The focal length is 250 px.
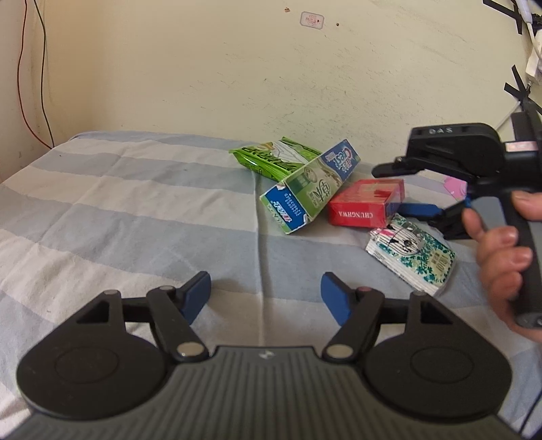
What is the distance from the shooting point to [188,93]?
361 millimetres

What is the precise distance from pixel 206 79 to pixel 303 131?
178 millimetres

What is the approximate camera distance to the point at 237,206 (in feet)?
0.775

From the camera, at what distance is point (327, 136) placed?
15.55 inches

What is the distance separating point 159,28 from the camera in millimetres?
291

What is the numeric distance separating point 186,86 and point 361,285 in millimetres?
374

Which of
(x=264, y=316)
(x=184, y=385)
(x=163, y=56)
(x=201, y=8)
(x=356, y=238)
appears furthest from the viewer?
(x=163, y=56)

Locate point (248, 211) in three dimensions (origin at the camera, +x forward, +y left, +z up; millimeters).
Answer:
(233, 15, 7)

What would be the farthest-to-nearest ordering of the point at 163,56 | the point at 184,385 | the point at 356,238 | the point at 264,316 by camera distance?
the point at 163,56 → the point at 356,238 → the point at 264,316 → the point at 184,385

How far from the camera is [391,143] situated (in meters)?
0.390

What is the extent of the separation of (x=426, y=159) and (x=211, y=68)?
327 mm

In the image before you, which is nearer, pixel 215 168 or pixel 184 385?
pixel 184 385

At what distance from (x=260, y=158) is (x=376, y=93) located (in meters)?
0.236

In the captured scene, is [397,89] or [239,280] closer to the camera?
[239,280]

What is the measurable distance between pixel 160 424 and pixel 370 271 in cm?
18.4

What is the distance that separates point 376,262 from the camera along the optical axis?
19.4 cm

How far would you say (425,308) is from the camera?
0.260 feet

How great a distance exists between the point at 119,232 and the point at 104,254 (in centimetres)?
2.6

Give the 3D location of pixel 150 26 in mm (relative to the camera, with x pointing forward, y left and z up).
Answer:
(287, 183, 307)

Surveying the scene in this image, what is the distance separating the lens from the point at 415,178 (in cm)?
38.2

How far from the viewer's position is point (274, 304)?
15.4 centimetres

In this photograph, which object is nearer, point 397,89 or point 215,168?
point 215,168

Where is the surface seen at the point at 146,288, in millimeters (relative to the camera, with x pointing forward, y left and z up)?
(149, 77, -46)
